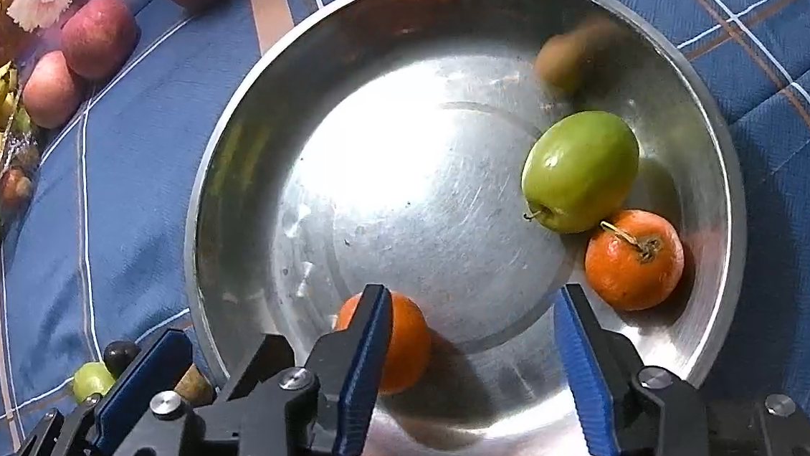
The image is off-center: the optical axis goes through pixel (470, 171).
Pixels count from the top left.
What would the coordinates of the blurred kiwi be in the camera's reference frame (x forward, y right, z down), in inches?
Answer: (7.6, 1.7, -2.2)
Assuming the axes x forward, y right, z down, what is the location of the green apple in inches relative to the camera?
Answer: (5.8, 1.5, -0.2)
